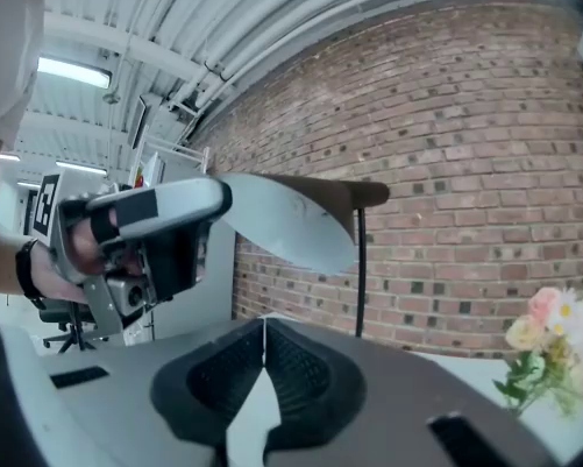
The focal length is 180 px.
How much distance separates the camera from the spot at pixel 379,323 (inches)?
24.3 inches.
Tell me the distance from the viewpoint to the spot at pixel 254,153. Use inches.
45.0 inches.
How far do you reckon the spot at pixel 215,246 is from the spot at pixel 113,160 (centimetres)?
418.7 centimetres.
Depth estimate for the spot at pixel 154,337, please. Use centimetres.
63.2 centimetres.
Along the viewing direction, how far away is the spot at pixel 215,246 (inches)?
37.6 inches.
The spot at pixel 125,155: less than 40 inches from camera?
Nope.
